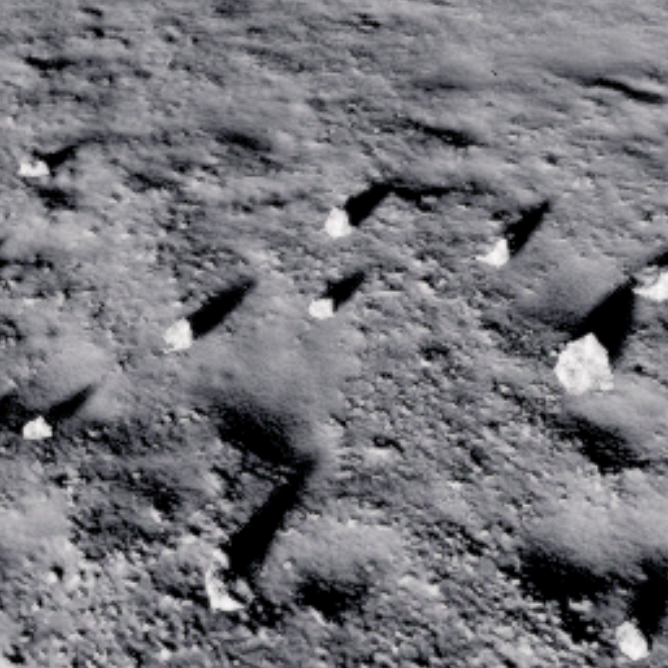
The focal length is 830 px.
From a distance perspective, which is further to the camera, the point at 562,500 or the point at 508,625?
the point at 562,500

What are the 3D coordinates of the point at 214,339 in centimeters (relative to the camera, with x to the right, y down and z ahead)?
(-93, 0, 678)

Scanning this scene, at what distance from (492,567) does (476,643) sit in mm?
459

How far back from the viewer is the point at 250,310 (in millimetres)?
6973

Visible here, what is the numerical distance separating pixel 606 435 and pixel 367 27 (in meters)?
7.16

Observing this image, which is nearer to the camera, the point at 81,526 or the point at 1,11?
the point at 81,526

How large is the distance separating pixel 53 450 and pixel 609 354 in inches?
160

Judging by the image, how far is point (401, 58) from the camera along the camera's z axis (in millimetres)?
9971

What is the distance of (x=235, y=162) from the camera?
8.64 m

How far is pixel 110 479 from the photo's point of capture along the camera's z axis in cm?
592

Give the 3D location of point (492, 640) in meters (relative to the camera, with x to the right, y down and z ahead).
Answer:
(0.89, 1.66, 4.76)

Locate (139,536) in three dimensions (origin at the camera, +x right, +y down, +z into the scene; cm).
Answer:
(-121, 124, 557)

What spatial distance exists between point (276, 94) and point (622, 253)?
4676 millimetres

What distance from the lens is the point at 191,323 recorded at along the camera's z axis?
6.82m

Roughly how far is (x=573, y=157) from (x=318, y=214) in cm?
261

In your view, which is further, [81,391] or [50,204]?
[50,204]

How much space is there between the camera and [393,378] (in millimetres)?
6229

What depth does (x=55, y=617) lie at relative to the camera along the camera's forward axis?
5.26 metres

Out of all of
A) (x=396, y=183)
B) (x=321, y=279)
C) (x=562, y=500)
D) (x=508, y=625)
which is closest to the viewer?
(x=508, y=625)

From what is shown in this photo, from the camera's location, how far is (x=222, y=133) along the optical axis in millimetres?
9099

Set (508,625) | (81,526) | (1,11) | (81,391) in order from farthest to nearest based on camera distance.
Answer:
(1,11) → (81,391) → (81,526) → (508,625)

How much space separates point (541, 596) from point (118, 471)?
292cm

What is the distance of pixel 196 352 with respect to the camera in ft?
22.0
